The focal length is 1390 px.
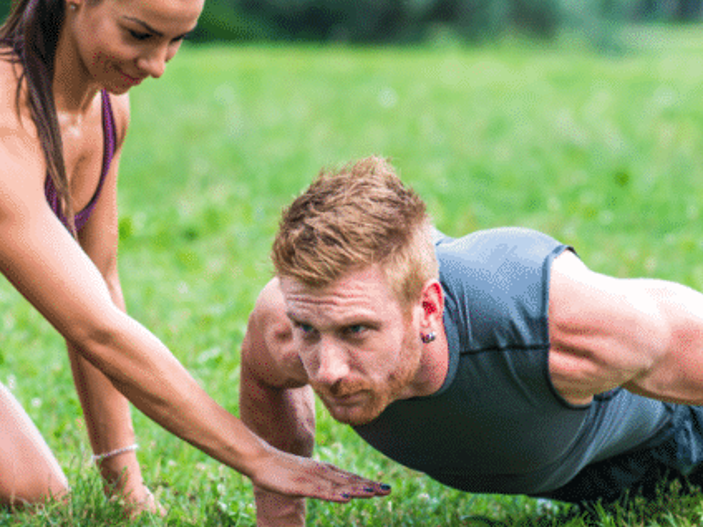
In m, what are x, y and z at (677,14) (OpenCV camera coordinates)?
(17.28, -13.24, 73.50)

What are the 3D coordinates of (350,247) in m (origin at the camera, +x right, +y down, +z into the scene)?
(0.00, -0.03, 2.90)

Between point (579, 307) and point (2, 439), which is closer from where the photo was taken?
point (579, 307)

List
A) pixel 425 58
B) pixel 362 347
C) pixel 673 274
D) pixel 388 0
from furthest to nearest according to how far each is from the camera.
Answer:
1. pixel 388 0
2. pixel 425 58
3. pixel 673 274
4. pixel 362 347

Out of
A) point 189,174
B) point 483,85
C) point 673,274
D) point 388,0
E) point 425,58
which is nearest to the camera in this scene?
point 673,274

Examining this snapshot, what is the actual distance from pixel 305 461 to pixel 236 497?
0.90 metres

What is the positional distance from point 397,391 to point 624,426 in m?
0.82

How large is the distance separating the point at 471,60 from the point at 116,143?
13214 mm

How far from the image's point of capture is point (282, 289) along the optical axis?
2990 millimetres

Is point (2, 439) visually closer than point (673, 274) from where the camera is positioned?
Yes

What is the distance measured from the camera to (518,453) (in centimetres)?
332

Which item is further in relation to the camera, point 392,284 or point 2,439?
point 2,439

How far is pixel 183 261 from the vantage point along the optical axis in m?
7.01

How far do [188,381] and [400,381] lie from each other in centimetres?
55

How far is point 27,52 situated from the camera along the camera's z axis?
3.35 metres

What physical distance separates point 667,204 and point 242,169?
2.73 meters

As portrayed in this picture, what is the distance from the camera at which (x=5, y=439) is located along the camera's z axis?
3830mm

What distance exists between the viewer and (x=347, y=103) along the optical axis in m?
11.8

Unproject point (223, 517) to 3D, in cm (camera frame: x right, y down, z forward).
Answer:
(-35, 69, 381)

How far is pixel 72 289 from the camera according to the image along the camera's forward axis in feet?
10.5

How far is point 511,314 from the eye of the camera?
3.09 metres

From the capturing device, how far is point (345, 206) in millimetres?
2978

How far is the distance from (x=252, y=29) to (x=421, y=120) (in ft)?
54.8
